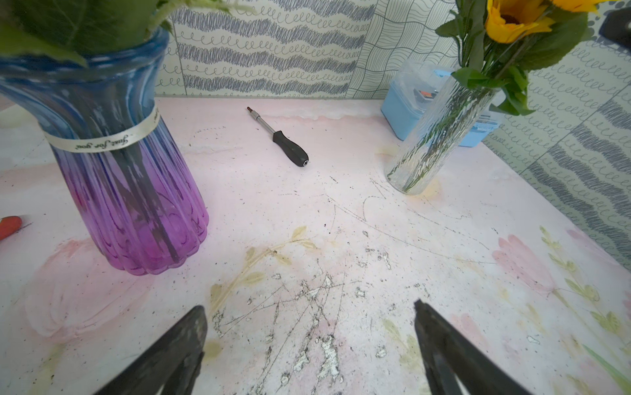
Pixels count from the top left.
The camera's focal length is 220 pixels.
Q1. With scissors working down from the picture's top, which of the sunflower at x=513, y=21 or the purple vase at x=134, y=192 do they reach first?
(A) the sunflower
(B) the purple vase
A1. A

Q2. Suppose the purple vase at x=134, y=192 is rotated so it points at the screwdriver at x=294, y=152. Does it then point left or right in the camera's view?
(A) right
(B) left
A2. A

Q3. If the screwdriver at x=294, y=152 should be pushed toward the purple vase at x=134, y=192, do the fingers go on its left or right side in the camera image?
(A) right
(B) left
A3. A

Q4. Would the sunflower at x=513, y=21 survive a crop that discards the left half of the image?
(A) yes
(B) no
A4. A

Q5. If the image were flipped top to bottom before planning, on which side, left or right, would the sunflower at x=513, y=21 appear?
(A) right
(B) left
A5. A

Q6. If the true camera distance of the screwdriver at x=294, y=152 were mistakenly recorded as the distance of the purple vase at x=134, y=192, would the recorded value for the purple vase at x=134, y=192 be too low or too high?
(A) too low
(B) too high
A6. B

